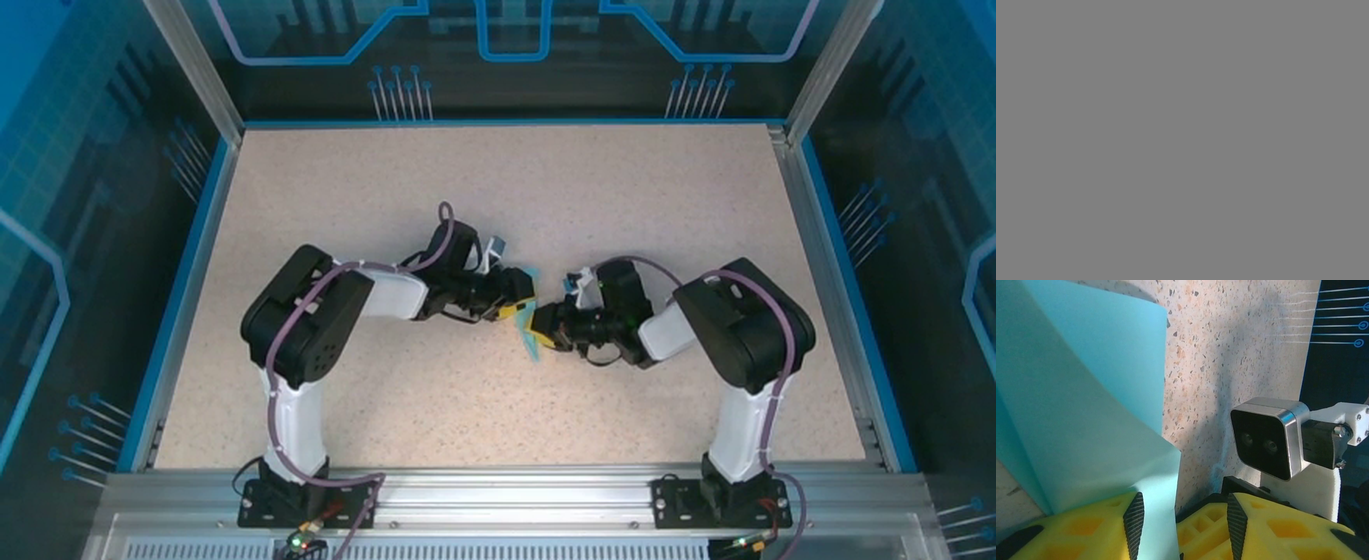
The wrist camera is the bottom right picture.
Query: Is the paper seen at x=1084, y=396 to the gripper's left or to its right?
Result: left
